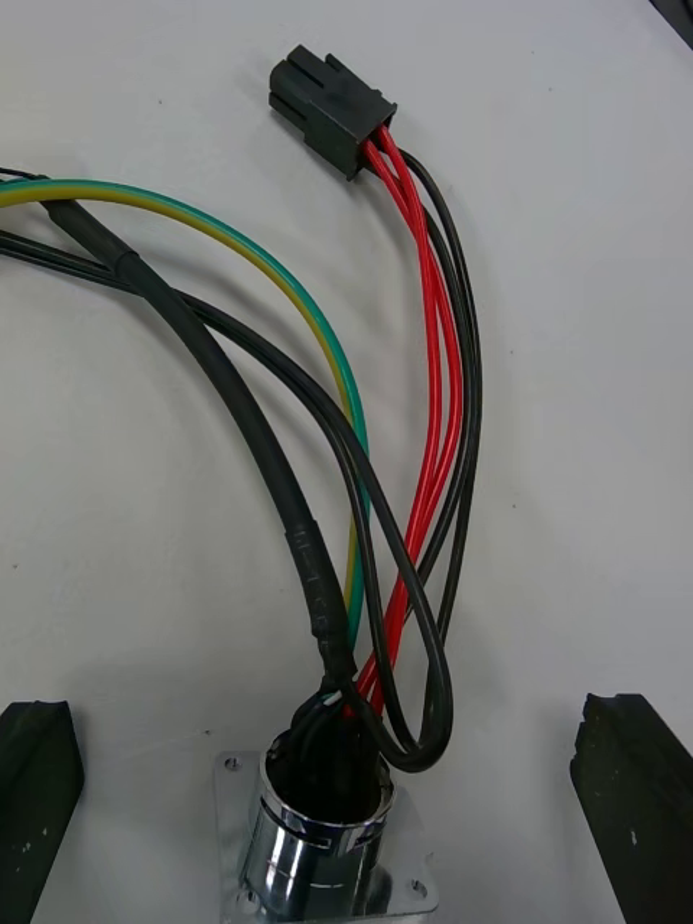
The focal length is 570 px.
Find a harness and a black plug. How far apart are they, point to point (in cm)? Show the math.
Harness: pixel (361, 433), depth ≈ 11.1 cm
Black plug: pixel (331, 107), depth ≈ 11.8 cm
Difference in the image plane ≈ 7.0 cm
Depth difference = 11.8 - 11.1 = 0.7 cm
Straight-line distance = √(difference in the image plane² + depth difference²) = √(7.0² + 0.7²) = 7.0 cm
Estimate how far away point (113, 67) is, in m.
0.119
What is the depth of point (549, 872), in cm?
11.1
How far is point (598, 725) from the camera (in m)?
0.094
